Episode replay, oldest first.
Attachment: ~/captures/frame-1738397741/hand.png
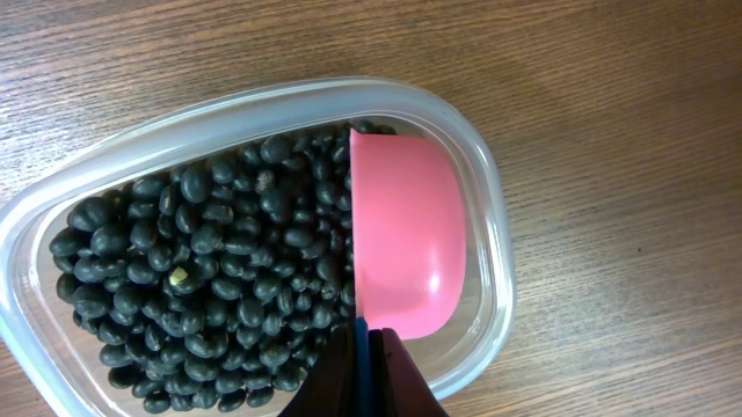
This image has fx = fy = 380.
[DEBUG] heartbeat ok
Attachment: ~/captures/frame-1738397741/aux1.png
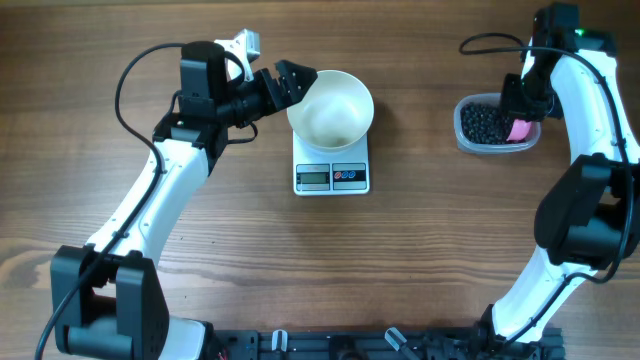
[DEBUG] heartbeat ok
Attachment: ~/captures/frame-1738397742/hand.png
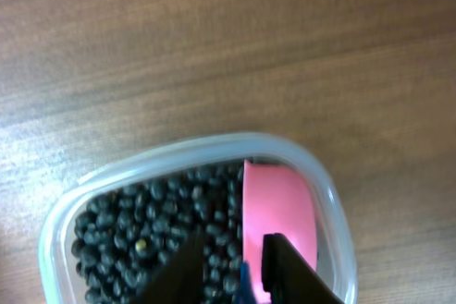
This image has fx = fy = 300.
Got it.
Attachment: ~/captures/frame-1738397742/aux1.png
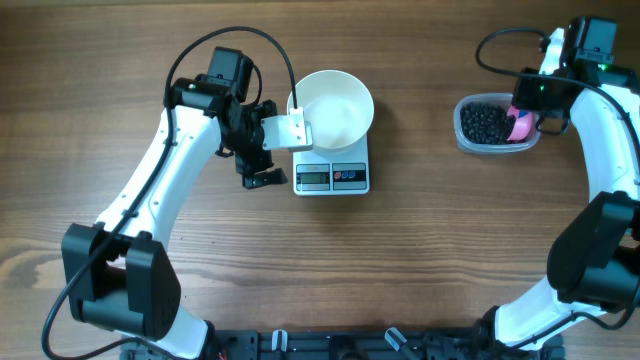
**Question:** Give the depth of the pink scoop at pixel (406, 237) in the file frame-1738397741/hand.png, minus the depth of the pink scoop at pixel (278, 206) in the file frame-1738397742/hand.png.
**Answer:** -36 millimetres

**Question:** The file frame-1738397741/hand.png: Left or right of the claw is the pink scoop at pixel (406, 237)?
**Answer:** Right

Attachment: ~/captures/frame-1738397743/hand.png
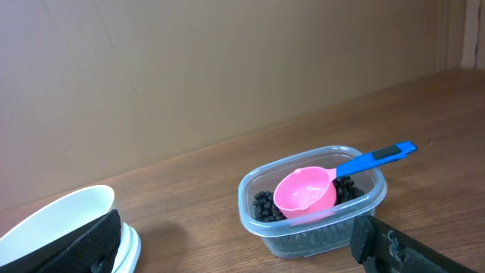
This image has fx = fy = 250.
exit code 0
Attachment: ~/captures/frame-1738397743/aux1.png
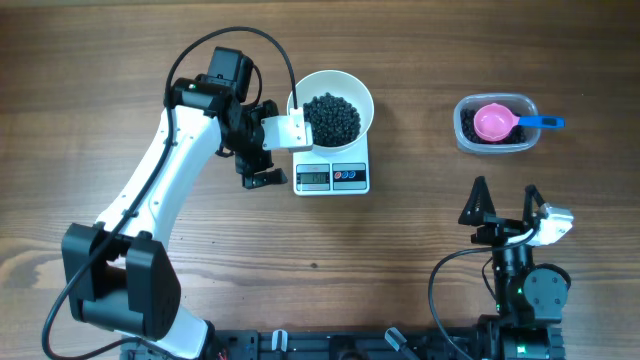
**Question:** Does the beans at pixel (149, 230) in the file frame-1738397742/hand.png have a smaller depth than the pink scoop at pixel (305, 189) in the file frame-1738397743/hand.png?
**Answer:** Yes

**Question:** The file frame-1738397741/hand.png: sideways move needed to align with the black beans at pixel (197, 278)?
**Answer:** Left: 57 millimetres

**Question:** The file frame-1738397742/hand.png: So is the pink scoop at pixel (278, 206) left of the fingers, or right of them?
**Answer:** Right

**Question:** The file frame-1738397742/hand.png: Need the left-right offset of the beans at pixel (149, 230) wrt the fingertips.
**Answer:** Left: 49 millimetres

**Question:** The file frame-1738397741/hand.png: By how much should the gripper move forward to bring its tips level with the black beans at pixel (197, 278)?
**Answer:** 33 millimetres

